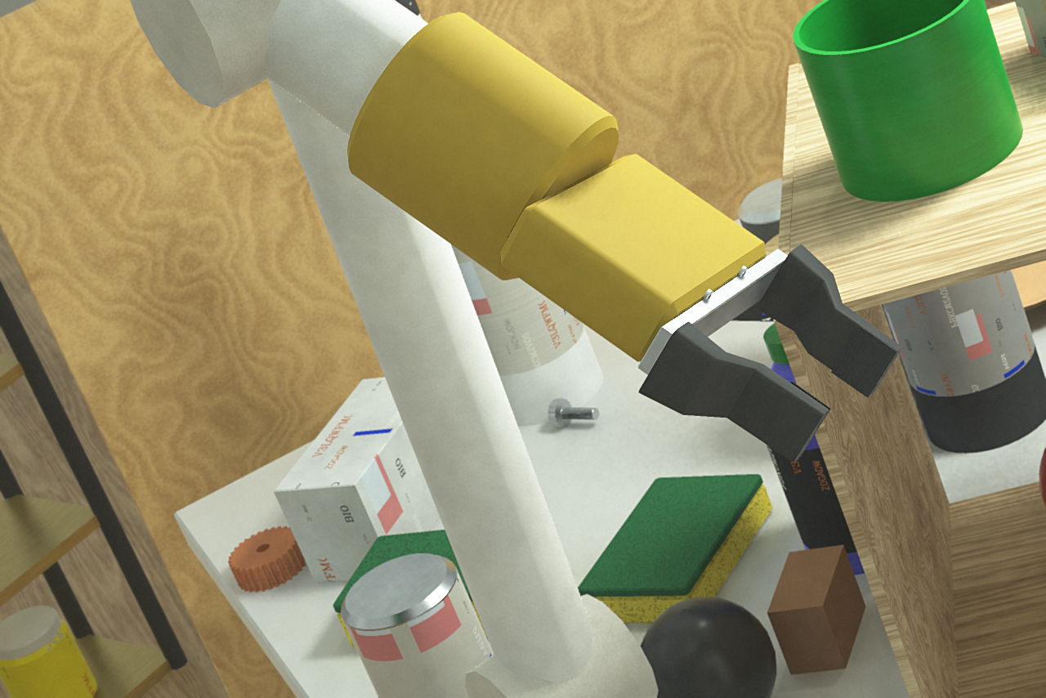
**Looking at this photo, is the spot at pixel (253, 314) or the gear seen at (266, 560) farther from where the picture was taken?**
the spot at pixel (253, 314)

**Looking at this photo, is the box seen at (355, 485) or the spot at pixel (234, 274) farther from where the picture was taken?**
the spot at pixel (234, 274)

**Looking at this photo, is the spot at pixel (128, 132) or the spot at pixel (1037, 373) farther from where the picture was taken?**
the spot at pixel (128, 132)

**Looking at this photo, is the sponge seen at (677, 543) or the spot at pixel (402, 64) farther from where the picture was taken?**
the sponge seen at (677, 543)

